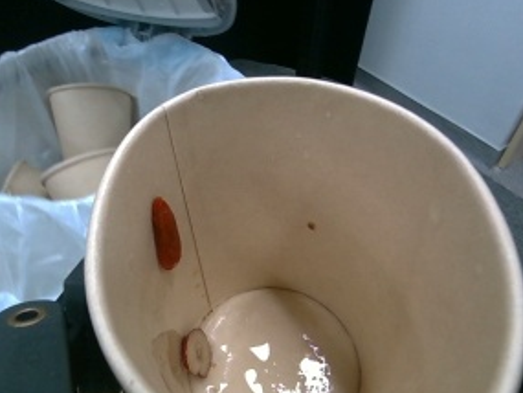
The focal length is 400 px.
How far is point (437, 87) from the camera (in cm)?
153.5
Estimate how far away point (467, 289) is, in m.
0.08
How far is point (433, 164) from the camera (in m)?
0.08
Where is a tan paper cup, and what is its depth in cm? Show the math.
Position in the image: (90, 105)
Edge pixels: (55, 124), (131, 105)
Apparent size = √((131 − 55)² + (124 − 105)²) = 78 px
True size ≈ 6.8 cm
Distance = focal length × true size ÷ apparent size = 400 × 6.8 ÷ 78 = 34.9 cm
